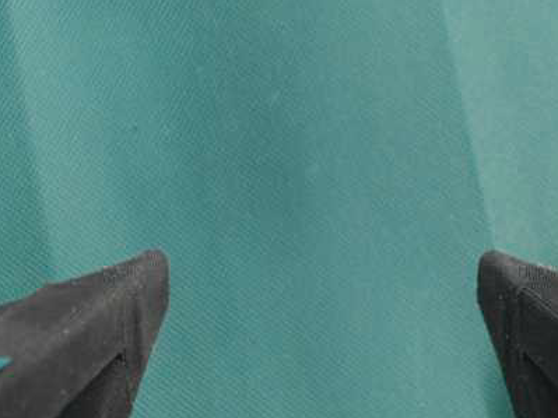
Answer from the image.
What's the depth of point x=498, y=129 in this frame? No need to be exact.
Around 0.24 m.
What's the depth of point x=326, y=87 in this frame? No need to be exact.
Around 0.25 m.
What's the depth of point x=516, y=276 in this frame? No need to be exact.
Around 0.14 m.
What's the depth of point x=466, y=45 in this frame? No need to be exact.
Around 0.24 m.
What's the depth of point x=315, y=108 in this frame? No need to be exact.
Around 0.25 m.
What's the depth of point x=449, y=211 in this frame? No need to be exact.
Around 0.24 m.
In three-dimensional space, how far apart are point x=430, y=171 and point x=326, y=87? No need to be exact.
Around 0.04 m, point to point.
